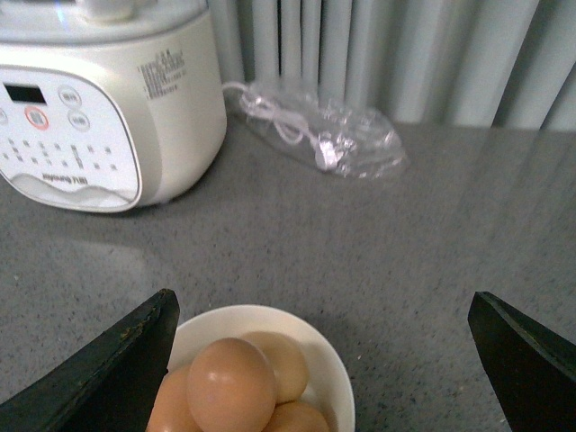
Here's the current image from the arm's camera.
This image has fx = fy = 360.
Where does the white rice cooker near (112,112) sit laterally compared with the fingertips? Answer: 14.5 centimetres to the left
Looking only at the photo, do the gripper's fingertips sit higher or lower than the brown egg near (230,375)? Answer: higher
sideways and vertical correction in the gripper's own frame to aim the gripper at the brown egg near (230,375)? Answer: 3.3 centimetres to the left / 6.5 centimetres down
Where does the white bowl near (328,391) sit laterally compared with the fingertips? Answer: 1.5 centimetres to the right
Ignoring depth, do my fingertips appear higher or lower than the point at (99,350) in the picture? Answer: higher
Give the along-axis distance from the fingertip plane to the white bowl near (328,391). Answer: about 4.9 centimetres
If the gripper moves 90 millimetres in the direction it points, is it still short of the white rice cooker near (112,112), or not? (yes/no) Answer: yes
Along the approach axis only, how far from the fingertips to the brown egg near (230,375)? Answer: about 2.4 centimetres
